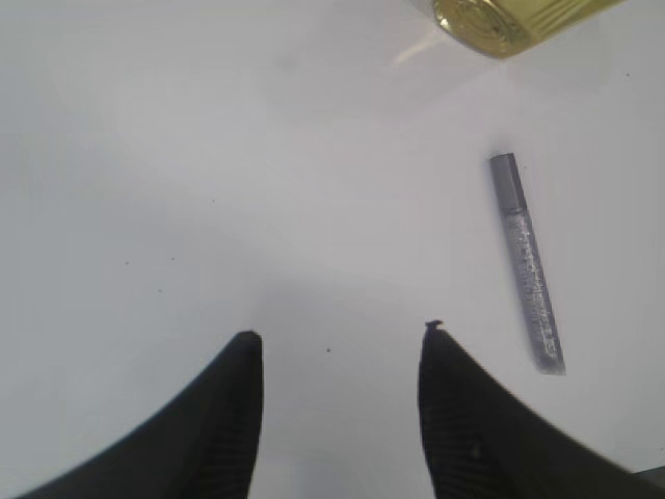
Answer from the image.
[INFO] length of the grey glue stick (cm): 13
